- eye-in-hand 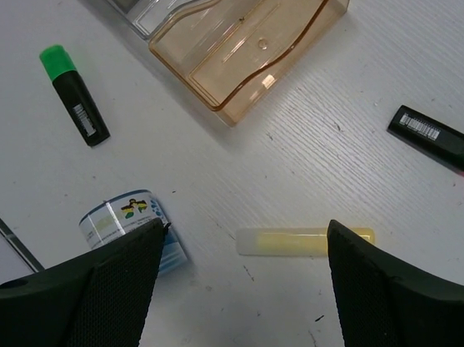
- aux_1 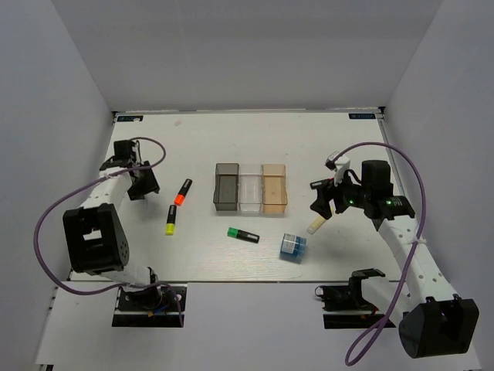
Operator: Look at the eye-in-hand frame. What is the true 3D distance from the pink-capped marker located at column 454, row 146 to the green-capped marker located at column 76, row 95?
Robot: 34.4cm
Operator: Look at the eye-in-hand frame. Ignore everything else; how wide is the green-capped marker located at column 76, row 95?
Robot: 2.8cm
